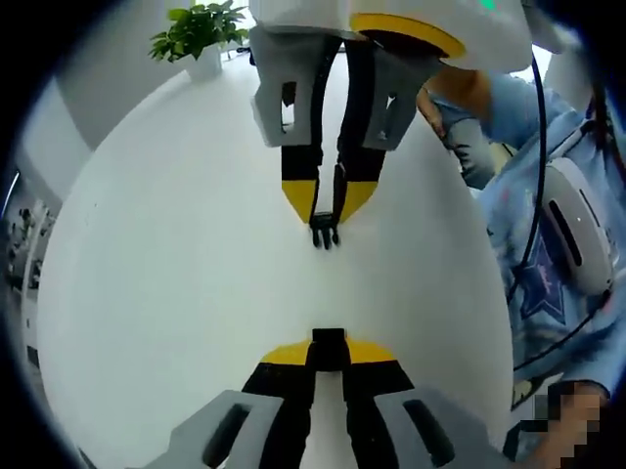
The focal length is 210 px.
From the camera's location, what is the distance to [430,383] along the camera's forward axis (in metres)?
0.101

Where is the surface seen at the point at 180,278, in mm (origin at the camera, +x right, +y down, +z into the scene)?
(-116, 27, 139)

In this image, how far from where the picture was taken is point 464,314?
0.121 m

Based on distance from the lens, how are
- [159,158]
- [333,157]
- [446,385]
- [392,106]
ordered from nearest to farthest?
[392,106] < [446,385] < [333,157] < [159,158]

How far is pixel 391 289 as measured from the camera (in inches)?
5.22

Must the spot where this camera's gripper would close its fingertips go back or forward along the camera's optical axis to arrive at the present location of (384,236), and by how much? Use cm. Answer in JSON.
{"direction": "forward", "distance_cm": 2.6}

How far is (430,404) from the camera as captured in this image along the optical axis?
0.143 feet

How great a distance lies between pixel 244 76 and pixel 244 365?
594 millimetres

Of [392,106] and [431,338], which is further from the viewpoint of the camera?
[431,338]

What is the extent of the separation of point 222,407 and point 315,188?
108 millimetres

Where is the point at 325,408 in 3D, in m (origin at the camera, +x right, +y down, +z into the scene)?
(0.002, 0.101, 0.099)

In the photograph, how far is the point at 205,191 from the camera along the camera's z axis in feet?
0.587

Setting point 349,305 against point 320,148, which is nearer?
point 320,148

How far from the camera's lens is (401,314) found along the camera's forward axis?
0.409 feet

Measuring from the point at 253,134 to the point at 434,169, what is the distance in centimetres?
21.4

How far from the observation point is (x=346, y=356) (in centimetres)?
8.6

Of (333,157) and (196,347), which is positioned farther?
(333,157)

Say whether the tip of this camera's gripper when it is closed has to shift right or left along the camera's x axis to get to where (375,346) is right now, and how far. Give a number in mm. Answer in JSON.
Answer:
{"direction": "right", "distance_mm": 28}

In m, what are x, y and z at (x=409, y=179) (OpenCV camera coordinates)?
(0.083, -0.063, 0.178)

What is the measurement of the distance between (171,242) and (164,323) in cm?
7.4

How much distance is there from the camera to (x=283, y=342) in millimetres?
119

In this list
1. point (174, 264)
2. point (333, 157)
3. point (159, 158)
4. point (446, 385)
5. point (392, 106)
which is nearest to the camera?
point (392, 106)

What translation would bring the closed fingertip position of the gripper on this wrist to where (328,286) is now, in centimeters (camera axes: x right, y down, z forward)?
(0.6, -2.3, 1.1)

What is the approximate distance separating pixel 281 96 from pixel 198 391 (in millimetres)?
182

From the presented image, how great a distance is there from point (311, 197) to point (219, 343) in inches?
4.48

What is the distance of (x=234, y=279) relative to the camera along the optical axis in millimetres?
139

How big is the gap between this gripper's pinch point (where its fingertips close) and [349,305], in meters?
0.024
